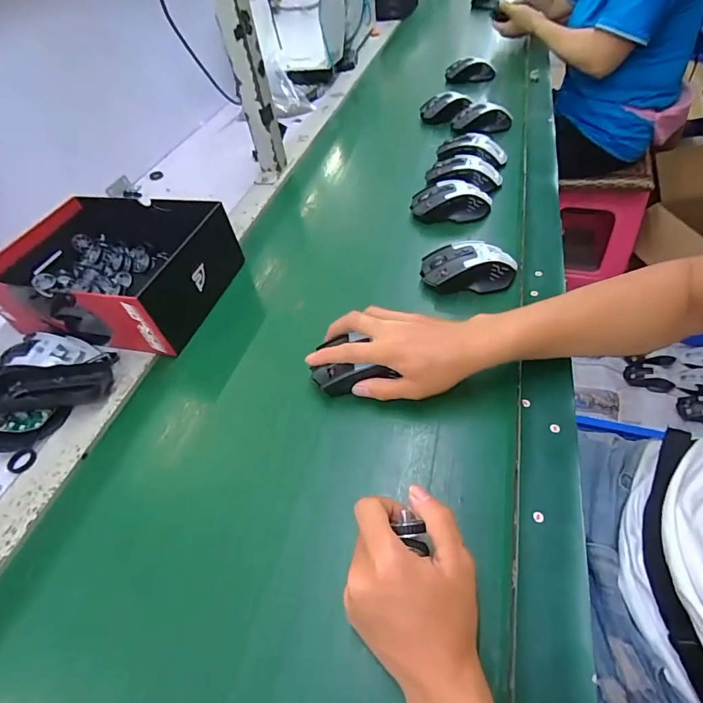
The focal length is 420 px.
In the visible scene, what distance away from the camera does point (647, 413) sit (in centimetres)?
93.8

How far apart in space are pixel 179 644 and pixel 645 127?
4.338ft

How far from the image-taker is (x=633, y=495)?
0.424 metres

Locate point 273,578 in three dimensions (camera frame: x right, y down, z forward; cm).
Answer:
(-7.3, 22.2, 40.7)

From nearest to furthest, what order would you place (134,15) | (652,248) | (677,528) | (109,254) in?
(677,528)
(109,254)
(134,15)
(652,248)

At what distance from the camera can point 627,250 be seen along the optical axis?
122.5 centimetres

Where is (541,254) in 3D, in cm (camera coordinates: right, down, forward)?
(24.7, -12.4, 53.0)

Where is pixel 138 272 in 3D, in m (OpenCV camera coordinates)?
(-0.297, -0.110, 0.615)

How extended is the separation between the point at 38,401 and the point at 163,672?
283 mm

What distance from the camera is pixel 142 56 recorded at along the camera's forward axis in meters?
0.785

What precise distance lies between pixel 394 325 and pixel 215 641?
31.4 cm

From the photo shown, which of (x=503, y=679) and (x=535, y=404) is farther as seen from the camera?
(x=535, y=404)

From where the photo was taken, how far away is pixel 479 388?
41.0cm

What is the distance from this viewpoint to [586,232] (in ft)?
4.939

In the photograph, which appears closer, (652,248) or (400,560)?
(400,560)

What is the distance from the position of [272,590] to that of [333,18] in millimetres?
1293

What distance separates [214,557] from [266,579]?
0.180 feet

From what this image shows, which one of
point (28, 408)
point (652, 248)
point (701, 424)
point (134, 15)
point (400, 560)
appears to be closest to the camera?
point (400, 560)

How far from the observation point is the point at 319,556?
429mm

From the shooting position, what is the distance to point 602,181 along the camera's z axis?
3.566 ft

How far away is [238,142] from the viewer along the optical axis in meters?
0.881

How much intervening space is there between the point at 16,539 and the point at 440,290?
1.573 ft

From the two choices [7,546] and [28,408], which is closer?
[7,546]
